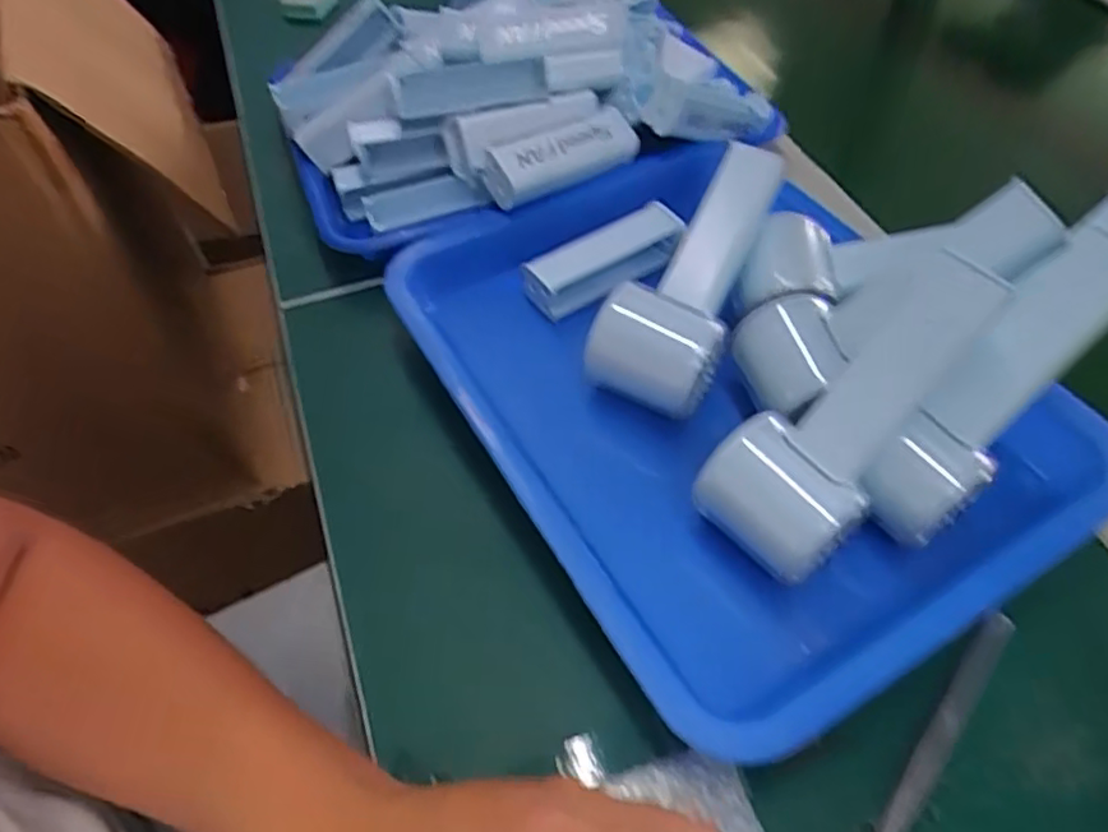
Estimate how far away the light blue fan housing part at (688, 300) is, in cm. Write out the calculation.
Endpoints: (735, 142), (637, 402)
Real span ≈ 15.0 cm
Apparent span = √((735 - 637)² + (402 - 142)²) = 278 px
Focal length ≈ 740 px
Distance = focal length · real span / apparent span = 740 · 15.0 / 278 = 39.9 cm
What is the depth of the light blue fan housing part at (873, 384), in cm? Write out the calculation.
Endpoints: (1023, 182), (751, 558)
Real span ≈ 20.2 cm
Apparent span = √((1023 - 751)² + (558 - 182)²) = 464 px
Distance = focal length · real span / apparent span = 740 · 20.2 / 464 = 32.2 cm
